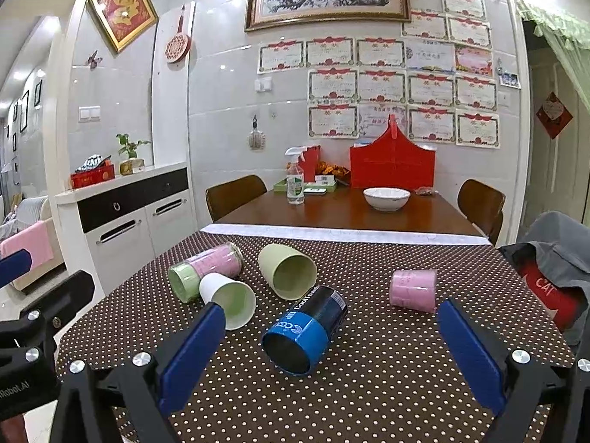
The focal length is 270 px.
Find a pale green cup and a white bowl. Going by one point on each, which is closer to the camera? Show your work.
Pale green cup: at (290, 271), depth ~ 45.4 cm
White bowl: at (388, 199), depth ~ 87.1 cm
Depths: 45.4 < 87.1
Closer: pale green cup
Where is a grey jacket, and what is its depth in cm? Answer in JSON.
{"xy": [556, 238], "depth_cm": 58.3}
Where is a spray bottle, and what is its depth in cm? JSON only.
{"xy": [295, 174], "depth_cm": 99.5}
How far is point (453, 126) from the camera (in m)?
1.283
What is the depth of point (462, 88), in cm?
119.8
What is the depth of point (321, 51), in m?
1.249
